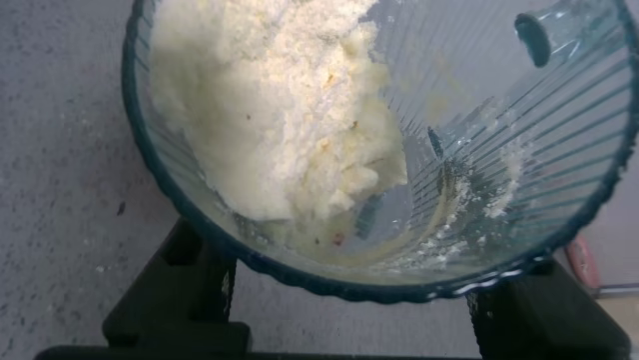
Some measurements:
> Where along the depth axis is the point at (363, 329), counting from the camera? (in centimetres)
38.3 centimetres
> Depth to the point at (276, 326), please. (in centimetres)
31.2 centimetres
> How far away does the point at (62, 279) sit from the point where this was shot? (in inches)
8.7 inches
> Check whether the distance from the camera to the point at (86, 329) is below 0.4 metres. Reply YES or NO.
YES
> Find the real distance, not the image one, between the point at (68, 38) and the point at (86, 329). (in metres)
0.235 metres
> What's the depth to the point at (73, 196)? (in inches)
9.4 inches
